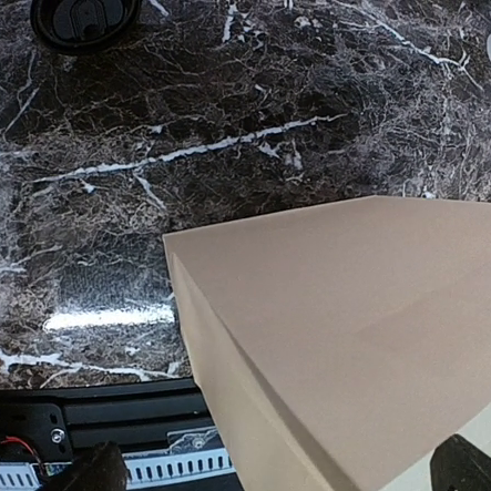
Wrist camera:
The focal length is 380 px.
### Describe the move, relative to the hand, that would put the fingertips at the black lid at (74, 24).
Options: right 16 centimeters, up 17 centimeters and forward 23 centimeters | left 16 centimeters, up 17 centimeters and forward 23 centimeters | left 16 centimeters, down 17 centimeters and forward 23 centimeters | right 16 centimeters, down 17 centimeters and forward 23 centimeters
left 16 centimeters, up 17 centimeters and forward 23 centimeters

